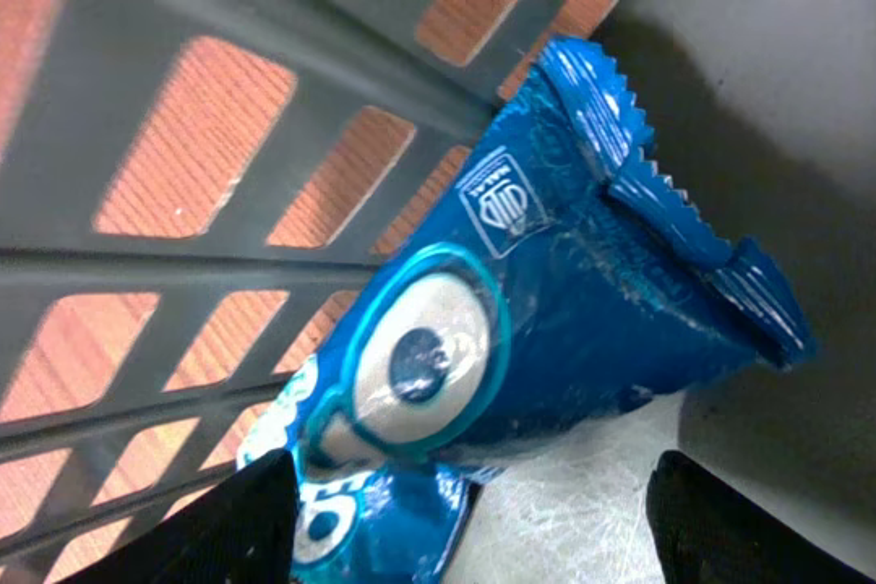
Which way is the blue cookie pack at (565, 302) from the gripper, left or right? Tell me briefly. To reach the blue cookie pack at (565, 302), the hand has to go right.
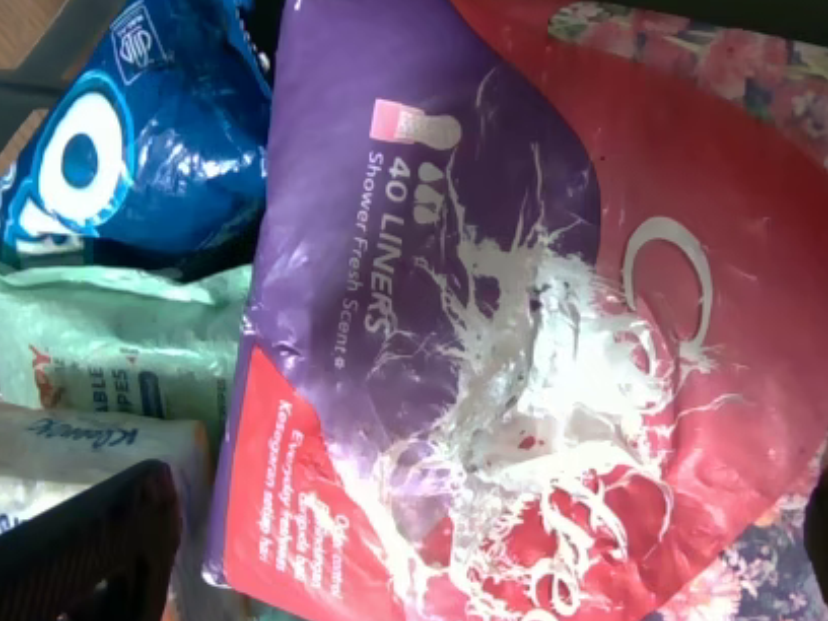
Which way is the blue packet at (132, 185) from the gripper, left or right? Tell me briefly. To reach the blue packet at (132, 185), the hand has to go left.
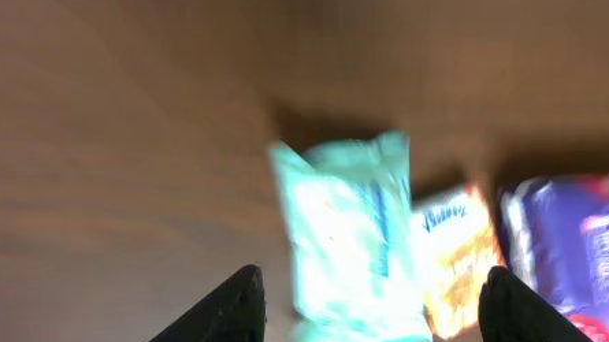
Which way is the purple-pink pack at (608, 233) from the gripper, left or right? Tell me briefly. To reach the purple-pink pack at (608, 233), the hand has to go right.
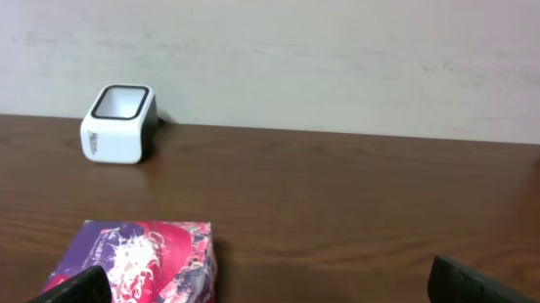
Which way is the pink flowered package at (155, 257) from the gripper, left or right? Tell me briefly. To reach the pink flowered package at (155, 257), the hand has to go left.
